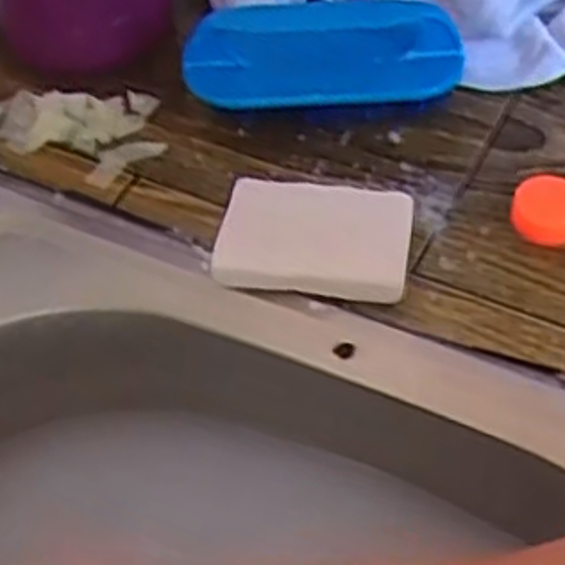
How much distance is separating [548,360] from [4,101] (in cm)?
29.8

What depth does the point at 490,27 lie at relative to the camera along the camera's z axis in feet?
1.647

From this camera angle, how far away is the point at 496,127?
50.3 centimetres

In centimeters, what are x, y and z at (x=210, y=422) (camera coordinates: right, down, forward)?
(-3.3, 6.4, 47.9)

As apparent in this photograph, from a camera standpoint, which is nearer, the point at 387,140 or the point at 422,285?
the point at 422,285

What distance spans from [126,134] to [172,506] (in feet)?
0.589

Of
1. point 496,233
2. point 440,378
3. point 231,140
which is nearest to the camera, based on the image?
point 440,378

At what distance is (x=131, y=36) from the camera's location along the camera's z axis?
1.745ft

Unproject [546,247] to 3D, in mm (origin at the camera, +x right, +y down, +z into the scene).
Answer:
(114, -15, 449)

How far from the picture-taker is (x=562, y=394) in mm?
399

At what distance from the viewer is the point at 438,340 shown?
0.421 m

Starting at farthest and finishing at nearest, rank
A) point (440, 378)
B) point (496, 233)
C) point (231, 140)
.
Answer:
point (231, 140) → point (496, 233) → point (440, 378)

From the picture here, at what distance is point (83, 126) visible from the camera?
1.697ft

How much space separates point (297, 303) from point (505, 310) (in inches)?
3.40

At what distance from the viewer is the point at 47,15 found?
1.730 feet

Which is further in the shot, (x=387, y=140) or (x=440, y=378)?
(x=387, y=140)

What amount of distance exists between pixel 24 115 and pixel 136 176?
0.073 m

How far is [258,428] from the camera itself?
471 millimetres

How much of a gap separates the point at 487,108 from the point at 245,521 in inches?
9.03

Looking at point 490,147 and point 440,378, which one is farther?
point 490,147

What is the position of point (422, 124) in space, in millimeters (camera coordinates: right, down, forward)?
(67, -76, 506)

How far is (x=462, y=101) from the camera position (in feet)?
1.696

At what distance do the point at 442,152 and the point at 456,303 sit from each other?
9.1cm
